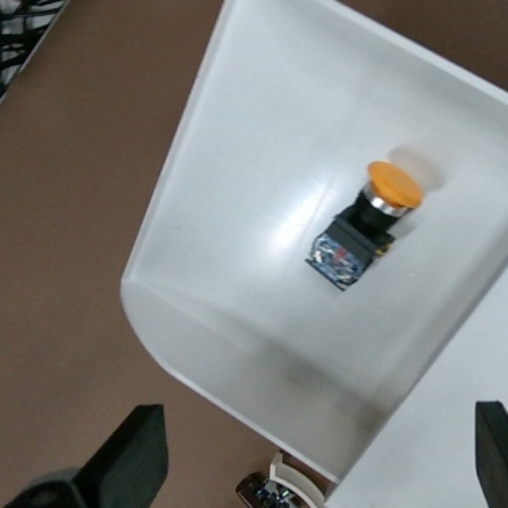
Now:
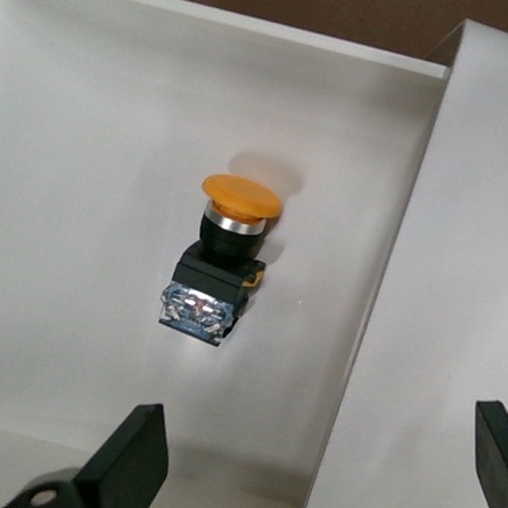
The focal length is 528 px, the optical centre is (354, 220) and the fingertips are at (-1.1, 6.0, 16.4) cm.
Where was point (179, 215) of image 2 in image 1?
[339, 180]
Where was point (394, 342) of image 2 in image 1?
[479, 343]
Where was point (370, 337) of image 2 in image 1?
[460, 335]
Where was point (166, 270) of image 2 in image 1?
[321, 223]
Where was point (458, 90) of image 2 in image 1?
out of view
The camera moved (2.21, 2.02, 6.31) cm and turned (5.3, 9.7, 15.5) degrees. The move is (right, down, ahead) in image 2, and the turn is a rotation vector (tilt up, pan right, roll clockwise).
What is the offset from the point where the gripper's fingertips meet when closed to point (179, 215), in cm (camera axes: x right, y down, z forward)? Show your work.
Same point in image 1: (339, 180)
Lens distortion: small
Corrected for the turn = (339, 180) rotated by (-5.3, -9.7, -15.5) degrees = (246, 246)
Disparity in x = 246 - 179 = 67 px
Pixels from centre = 246 - 354 = -108 px
Depth = (focal length × move right - pixels from centre × move ahead) / disparity = (528 × 2.21 - (-108) × 6.31) / 67 = (1166.88 - (-681.48)) / 67 = 1848.36 / 67 = 27.6 cm
Right of the camera = (x - centre x) × depth / focal length = (179 - 354) × 27.6 / 528 = -9.1 cm
Down from the camera = (y - centre y) × depth / focal length = (215 - 220) × 27.6 / 528 = -0.3 cm
From the fingertips = (right, down, depth) - fingertips = (-9.1, -0.3, 27.6) - (-1.1, 6.0, 16.4) = (-8.0, -6.3, 11.2) cm
Is that point where the fingertips would close? no
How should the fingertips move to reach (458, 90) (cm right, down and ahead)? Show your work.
Same point in image 1: out of view, so can't triangulate
Depth by eye ≈ 18.3 cm
Right of the camera = (x - centre x) × depth / focal length = (458 - 354) × 18.3 / 528 = 3.6 cm
Down from the camera = (y - centre y) × depth / focal length = (90 - 220) × 18.3 / 528 = -4.5 cm
From the fingertips = (right, down, depth) - fingertips = (3.6, -4.5, 18.3) - (-1.1, 6.0, 16.4) = (4.7, -10.5, 1.9) cm
Is that point where the fingertips would close? no
